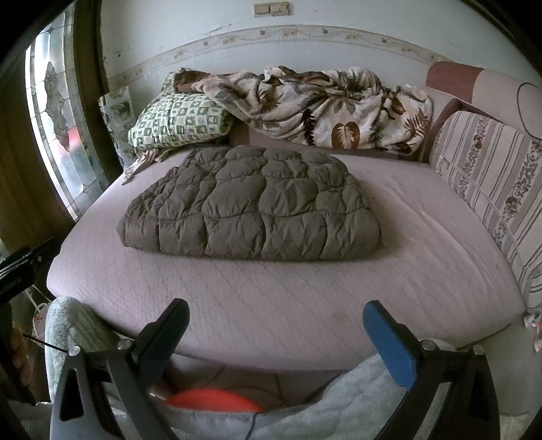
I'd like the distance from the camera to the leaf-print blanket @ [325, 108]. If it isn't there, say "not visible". 26.1 inches
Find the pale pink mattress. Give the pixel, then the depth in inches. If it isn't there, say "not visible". [423, 244], 15.3 inches
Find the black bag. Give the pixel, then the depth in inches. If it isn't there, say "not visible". not visible
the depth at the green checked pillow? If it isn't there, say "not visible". 25.6 inches
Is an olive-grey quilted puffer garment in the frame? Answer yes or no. yes
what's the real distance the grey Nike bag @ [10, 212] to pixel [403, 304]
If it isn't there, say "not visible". not visible
